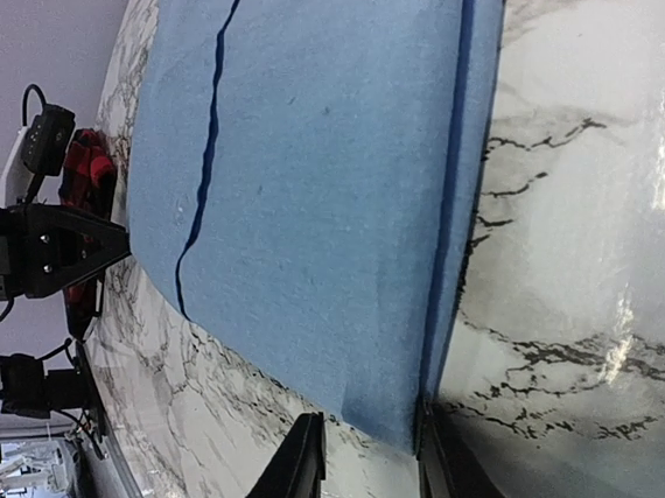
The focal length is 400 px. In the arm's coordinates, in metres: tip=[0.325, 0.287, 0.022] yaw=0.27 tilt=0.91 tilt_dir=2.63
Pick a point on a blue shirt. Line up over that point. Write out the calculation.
Blue shirt: pixel (327, 183)
Going straight down, the gripper lands at: (394, 419)
Error right in the picture: about -0.024 m
Error up in the picture: about 0.069 m
Picture right, in the arm's axes = (cos(yaw), sin(yaw)) = (cos(0.27), sin(0.27)) = (0.964, 0.267)
Picture up, in the arm's axes = (-sin(yaw), cos(yaw)) = (-0.267, 0.964)
Move = error right * picture right + error up * picture up = -0.024 * (0.964, 0.267) + 0.069 * (-0.267, 0.964) = (-0.042, 0.060) m
New position = tip + move = (0.325, 0.287) + (-0.042, 0.060) = (0.283, 0.347) m
Distance to move = sqrt((-0.042)^2 + 0.060^2) = 0.073 m
Lined up to begin with (within 0.02 m)? 0.073 >= 0.02, so no
